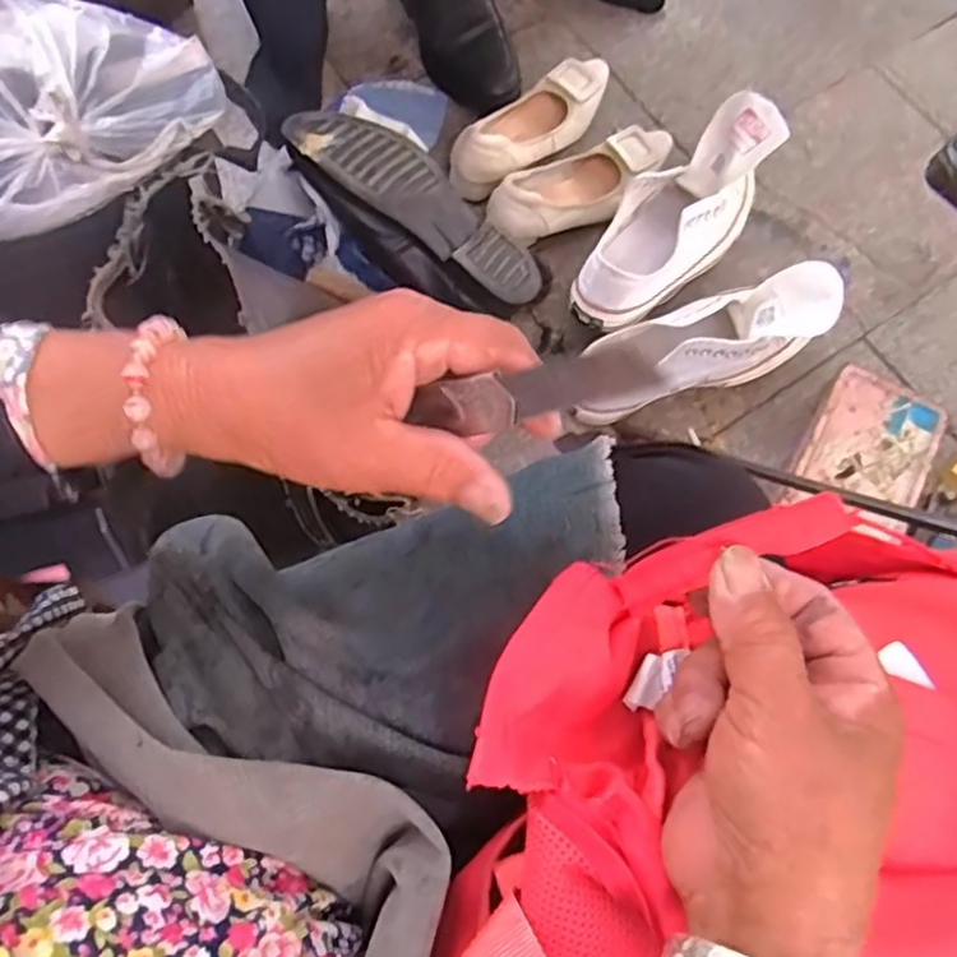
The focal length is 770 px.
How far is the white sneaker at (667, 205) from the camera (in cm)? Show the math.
Opposite edges: (571, 308), (786, 123)
Real size across the view: about 29.2 cm
Size in pixels = sqrt((786 - 571)^2 + (308 - 123)^2) = 284 px
Distance = focal length * real size / size in pixels = 770 * 29.2 / 284 = 79.2 cm
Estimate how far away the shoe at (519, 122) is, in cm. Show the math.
Opposite edges: (450, 181), (609, 70)
Real size across the view: about 22.4 cm
Size in pixels = sqrt((609 - 450)^2 + (181 - 70)^2) = 194 px
Distance = focal length * real size / size in pixels = 770 * 22.4 / 194 = 88.9 cm
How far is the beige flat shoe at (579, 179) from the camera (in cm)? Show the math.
Opposite edges: (487, 220), (672, 146)
Real size across the view: about 22.6 cm
Size in pixels = sqrt((672 - 487)^2 + (220 - 146)^2) = 199 px
Distance = focal length * real size / size in pixels = 770 * 22.6 / 199 = 87.4 cm
